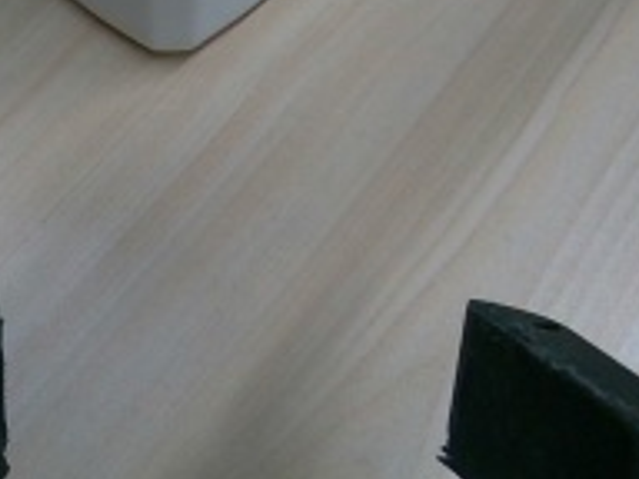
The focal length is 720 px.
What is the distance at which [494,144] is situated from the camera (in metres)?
0.200

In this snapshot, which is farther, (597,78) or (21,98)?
(597,78)

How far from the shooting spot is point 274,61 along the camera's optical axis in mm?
199

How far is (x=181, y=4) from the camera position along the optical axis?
17.1 cm

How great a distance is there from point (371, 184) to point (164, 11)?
6.6 centimetres

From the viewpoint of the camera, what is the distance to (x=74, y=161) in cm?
17.5

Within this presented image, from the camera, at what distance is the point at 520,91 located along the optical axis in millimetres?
209

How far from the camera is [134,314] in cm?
16.1

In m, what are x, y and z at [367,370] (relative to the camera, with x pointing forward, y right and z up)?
(0.166, 0.010, -0.030)

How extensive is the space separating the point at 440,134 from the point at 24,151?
106 millimetres

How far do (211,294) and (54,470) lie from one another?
0.053 m

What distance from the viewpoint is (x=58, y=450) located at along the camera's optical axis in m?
0.144

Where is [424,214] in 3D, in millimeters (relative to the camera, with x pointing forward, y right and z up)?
(187, 24, 6)

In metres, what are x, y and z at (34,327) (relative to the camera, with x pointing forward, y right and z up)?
(0.155, -0.064, -0.020)

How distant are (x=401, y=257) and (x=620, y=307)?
52mm

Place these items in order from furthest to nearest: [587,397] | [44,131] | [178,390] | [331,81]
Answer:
1. [331,81]
2. [44,131]
3. [178,390]
4. [587,397]

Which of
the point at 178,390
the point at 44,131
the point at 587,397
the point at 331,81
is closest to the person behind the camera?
the point at 587,397

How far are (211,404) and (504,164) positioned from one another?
0.319 ft

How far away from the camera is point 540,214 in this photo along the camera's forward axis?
0.193 metres

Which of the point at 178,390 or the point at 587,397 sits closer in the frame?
the point at 587,397

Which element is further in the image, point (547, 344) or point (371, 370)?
point (371, 370)

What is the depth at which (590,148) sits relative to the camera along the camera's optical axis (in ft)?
0.673
